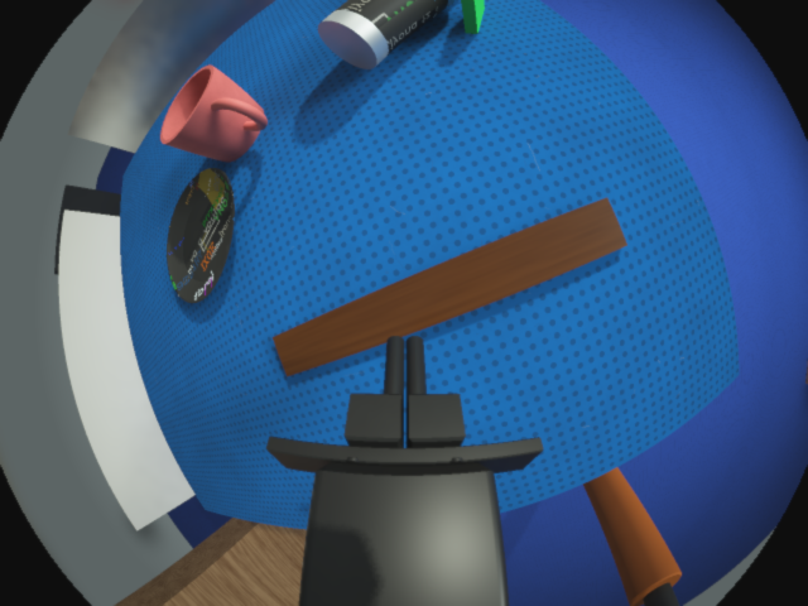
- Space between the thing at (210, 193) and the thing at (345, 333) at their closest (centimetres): 7.8cm
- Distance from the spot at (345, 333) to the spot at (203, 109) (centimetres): 22.1cm
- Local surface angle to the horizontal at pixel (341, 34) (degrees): 90 deg
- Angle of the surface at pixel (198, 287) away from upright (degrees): 60 deg
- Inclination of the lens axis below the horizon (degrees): 75 deg
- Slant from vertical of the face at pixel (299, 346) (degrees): 90 deg
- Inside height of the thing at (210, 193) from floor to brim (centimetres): 1.3cm
